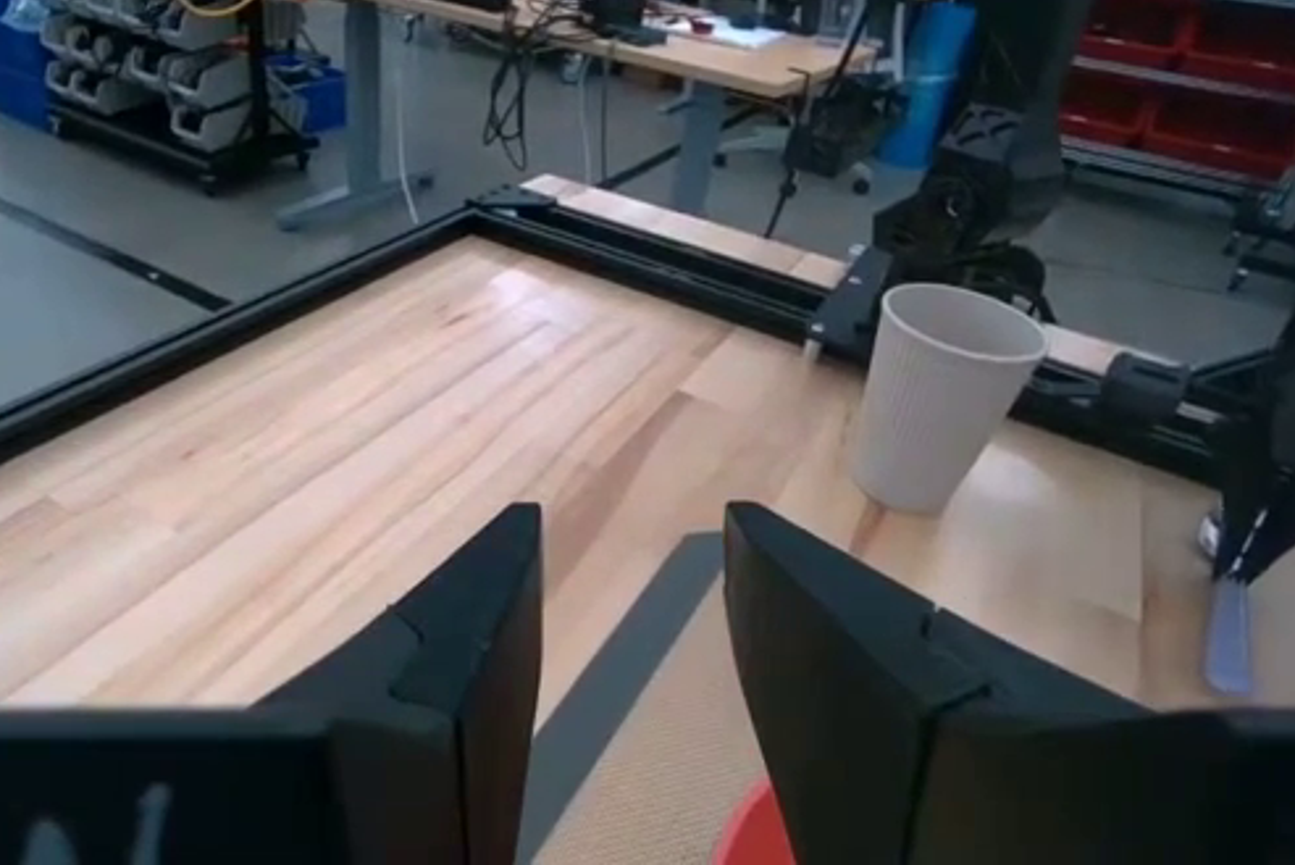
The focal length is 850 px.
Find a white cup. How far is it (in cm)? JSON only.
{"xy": [949, 393], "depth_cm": 42.8}
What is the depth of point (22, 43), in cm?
308.2
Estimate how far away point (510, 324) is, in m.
0.61
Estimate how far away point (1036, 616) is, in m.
0.42
